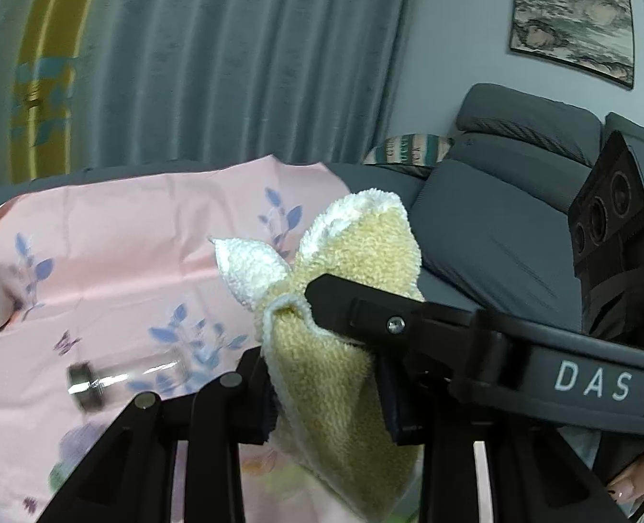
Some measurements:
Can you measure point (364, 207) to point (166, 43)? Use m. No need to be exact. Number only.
1.00
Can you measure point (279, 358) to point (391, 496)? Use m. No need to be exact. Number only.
0.07
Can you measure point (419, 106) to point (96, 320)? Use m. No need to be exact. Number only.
1.47
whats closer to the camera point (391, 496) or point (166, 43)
point (391, 496)
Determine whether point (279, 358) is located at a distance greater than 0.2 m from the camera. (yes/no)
no
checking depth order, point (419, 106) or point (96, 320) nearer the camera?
point (96, 320)
